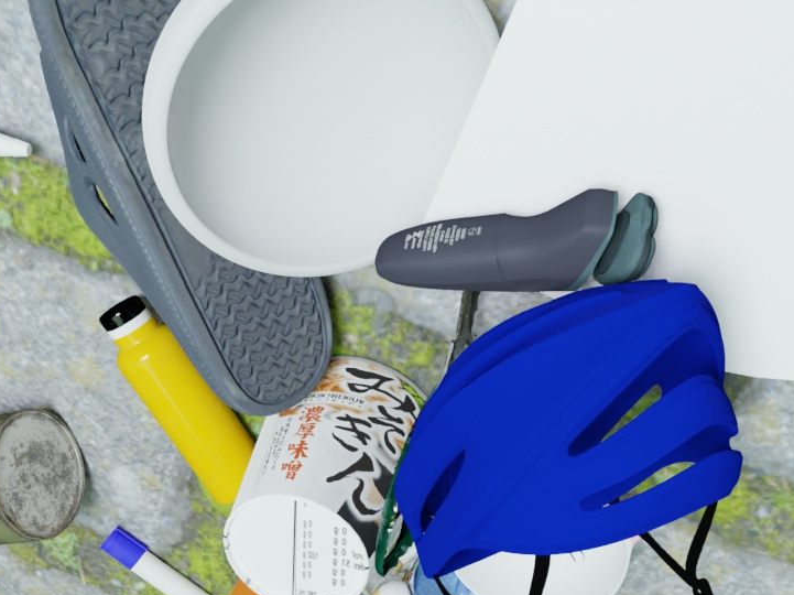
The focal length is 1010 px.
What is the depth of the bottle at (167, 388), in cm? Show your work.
Edge pixels: (109, 308), (239, 488)
True size ≈ 14.3 cm
Size in the image = √((239 - 109)² + (488 - 308)²) = 222 px
Depth = focal length · true size / size in the image = 1010 · 14.3 / 222 = 65.1 cm
